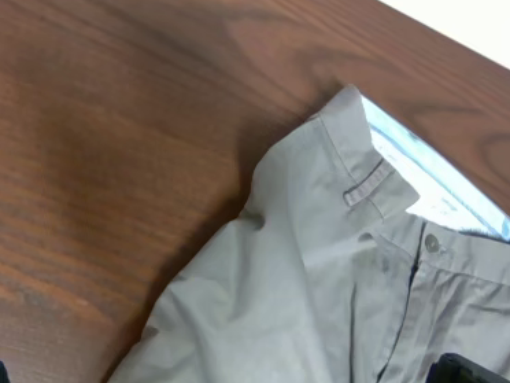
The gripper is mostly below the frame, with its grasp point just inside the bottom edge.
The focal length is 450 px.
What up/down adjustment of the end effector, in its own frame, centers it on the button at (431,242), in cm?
down by 11.2cm
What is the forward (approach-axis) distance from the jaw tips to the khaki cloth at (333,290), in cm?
21.2cm
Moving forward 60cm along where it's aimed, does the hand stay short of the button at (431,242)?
no
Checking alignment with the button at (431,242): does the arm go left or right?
right
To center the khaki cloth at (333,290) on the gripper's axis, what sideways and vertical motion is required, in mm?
right by 86mm; down by 124mm
